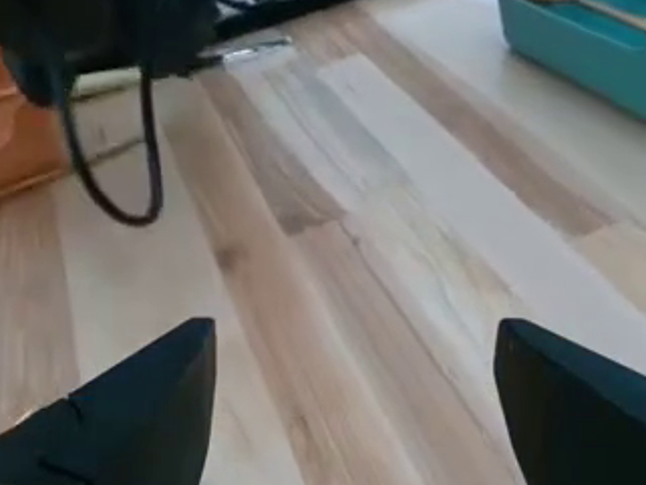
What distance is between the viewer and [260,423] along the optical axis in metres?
0.298

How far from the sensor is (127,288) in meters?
0.378

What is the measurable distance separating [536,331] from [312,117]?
1.311ft

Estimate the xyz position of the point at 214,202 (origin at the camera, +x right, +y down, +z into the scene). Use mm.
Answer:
(-72, -26, 427)

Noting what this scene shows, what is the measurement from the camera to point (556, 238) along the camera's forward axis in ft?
1.167

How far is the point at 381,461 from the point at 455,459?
3.1 cm

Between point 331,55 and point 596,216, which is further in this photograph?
point 331,55

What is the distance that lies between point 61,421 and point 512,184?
36.0 centimetres

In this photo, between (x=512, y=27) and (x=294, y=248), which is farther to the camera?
(x=512, y=27)

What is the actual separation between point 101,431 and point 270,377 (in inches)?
10.02

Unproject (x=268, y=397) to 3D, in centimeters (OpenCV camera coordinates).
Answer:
(-2.6, 7.3, 30.8)

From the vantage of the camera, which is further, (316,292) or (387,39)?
(387,39)

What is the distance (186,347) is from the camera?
0.299 ft

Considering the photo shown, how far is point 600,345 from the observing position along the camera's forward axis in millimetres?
302

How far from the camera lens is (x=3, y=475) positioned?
0.187 ft

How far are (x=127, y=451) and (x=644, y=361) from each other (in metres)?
0.280

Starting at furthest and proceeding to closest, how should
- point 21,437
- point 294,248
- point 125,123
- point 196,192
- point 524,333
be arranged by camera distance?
point 125,123 → point 196,192 → point 294,248 → point 524,333 → point 21,437

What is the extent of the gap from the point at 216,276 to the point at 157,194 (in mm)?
97

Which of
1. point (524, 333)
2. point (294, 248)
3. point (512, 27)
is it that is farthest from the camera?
point (512, 27)

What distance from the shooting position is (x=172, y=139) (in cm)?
49.4

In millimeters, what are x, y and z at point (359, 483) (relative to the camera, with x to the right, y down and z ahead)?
(15, 99, 270)

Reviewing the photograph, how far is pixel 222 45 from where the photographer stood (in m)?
0.604

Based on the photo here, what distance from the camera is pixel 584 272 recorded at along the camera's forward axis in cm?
33.6
